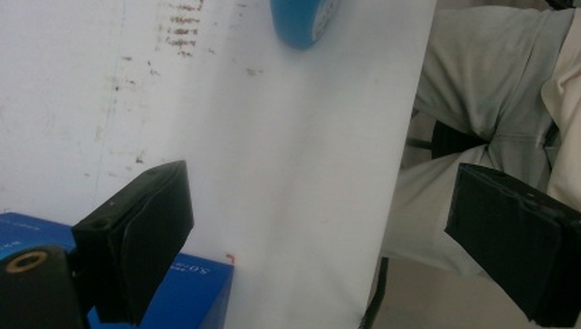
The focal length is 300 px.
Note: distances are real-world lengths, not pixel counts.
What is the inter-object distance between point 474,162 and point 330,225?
0.944 ft

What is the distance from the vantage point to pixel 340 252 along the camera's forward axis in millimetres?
300

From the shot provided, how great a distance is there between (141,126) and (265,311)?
0.228 m

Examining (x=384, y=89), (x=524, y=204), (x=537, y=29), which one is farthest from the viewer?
(x=537, y=29)

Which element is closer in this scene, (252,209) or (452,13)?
(252,209)

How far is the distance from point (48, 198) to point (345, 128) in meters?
0.316

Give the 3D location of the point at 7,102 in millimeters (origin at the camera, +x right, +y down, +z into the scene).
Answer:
(-292, -65, 305)

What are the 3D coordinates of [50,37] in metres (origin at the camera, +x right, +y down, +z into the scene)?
(-0.245, -0.129, 0.300)

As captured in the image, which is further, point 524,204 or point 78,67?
point 78,67

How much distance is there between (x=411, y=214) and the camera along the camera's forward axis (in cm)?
42.9

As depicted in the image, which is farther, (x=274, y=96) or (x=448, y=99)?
(x=448, y=99)

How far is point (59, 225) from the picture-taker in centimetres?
30.3

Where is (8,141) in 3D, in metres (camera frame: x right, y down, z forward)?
(-0.293, -0.024, 0.307)

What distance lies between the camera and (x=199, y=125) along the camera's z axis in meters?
0.299

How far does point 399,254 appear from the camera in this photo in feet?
1.474

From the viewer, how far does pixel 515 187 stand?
7.6 cm

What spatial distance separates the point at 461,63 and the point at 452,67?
11 mm

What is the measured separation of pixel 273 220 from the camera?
301 mm

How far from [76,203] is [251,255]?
7.52 inches

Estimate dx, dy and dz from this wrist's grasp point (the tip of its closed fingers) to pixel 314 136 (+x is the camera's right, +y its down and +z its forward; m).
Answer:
(0.014, -0.036, 0.182)

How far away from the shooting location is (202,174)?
0.989 ft

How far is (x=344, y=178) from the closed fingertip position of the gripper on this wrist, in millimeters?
188

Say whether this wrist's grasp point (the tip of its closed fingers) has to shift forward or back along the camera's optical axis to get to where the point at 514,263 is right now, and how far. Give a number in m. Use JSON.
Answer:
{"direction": "back", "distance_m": 0.042}

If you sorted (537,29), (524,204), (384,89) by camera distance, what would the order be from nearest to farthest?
(524,204) → (384,89) → (537,29)

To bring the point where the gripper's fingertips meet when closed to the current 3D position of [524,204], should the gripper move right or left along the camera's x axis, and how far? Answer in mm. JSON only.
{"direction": "right", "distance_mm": 44}

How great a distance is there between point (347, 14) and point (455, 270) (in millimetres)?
409

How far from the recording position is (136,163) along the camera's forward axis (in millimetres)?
303
